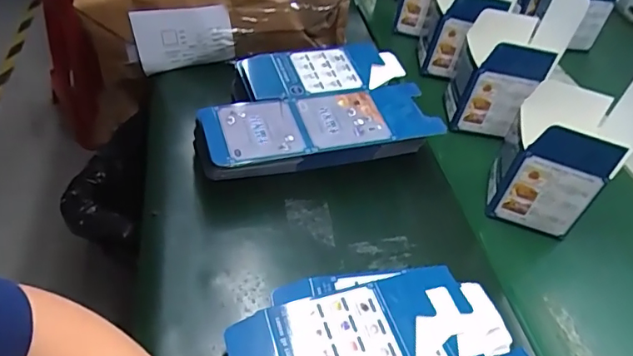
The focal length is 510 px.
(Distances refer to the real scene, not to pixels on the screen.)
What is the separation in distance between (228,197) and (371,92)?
18.9cm

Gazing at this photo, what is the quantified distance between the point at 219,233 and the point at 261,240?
0.132 feet

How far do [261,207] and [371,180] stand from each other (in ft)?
0.40

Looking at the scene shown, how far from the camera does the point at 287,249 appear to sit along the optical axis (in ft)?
1.53

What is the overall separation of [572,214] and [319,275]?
255 millimetres

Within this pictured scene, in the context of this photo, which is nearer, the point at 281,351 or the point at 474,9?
the point at 281,351

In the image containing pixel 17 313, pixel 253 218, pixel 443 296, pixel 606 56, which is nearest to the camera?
pixel 17 313

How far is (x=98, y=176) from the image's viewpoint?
0.77m

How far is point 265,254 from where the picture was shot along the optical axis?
458 millimetres

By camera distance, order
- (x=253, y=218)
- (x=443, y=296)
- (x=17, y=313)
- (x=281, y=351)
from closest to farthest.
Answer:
(x=17, y=313), (x=281, y=351), (x=443, y=296), (x=253, y=218)

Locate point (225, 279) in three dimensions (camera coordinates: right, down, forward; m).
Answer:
(-0.078, 0.087, 0.435)

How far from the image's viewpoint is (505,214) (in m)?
0.52

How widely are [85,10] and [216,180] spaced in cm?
26.1

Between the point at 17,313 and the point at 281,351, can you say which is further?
the point at 281,351

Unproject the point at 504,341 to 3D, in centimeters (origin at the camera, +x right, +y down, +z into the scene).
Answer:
(14.8, 12.9, 40.2)

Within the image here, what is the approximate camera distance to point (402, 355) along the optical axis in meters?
0.38

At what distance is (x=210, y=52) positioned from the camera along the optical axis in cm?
62.1

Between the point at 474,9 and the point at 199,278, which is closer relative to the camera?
the point at 199,278

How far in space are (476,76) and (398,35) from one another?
232 mm

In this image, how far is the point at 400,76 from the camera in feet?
1.90

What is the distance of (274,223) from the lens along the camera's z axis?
48.3 cm

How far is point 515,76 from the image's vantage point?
1.843 ft

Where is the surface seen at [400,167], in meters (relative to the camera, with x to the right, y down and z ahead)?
(0.092, -0.011, 0.558)
